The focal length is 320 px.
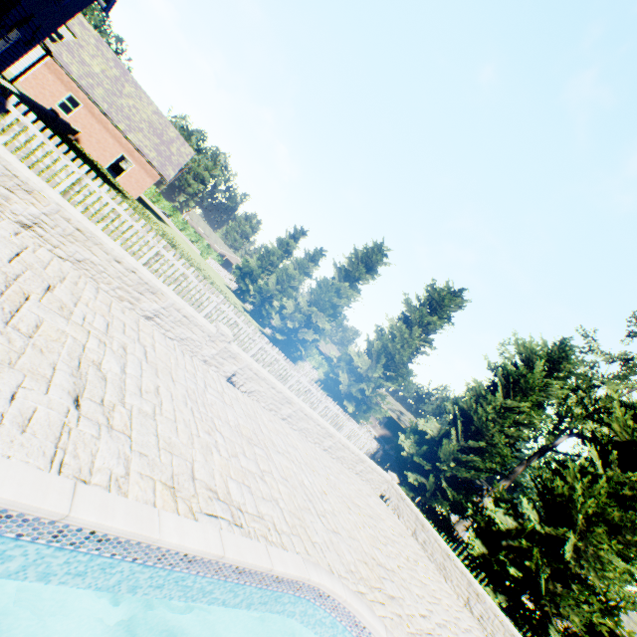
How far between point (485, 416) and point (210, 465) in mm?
14289

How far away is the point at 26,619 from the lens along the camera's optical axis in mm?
2607

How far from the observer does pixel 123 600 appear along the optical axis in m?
3.01

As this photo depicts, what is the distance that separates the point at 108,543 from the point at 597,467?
51.9 ft

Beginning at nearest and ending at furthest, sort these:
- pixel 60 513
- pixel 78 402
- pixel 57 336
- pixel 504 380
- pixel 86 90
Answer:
pixel 60 513
pixel 78 402
pixel 57 336
pixel 504 380
pixel 86 90

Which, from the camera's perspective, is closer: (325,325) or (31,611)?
(31,611)

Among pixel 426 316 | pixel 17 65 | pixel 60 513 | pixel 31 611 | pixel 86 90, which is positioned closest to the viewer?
pixel 60 513

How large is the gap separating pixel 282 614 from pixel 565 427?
1112 inches

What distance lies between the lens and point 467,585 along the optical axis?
35.2 ft

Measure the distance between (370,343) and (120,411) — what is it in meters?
17.3

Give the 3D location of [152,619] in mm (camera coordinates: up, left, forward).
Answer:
(-3117, 1715, 3297)

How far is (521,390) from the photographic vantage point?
15.9 metres

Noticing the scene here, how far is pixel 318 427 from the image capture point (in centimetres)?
1068

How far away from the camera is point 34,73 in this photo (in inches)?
936

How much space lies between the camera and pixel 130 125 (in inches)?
1105

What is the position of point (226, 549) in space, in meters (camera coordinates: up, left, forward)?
(-2.48, 0.99, 3.41)

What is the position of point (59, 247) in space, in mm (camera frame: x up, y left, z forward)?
(1276, 4649, 5711)

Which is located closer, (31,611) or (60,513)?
(60,513)

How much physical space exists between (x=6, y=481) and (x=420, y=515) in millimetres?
14038

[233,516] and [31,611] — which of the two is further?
[233,516]

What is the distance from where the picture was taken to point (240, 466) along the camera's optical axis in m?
5.27

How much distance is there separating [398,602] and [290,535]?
11.0 feet

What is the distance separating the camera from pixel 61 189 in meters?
7.95
